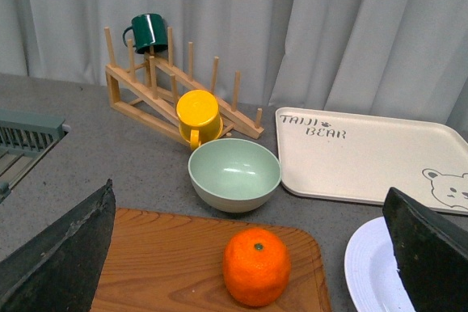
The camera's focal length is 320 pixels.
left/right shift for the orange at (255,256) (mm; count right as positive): +29
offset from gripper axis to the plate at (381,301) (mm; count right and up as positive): [+173, -267]
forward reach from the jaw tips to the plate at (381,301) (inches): 5.4
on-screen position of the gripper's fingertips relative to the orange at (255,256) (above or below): above
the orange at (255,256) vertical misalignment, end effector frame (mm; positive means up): -197
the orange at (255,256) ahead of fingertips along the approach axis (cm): 14.1
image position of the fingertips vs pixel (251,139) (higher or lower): lower
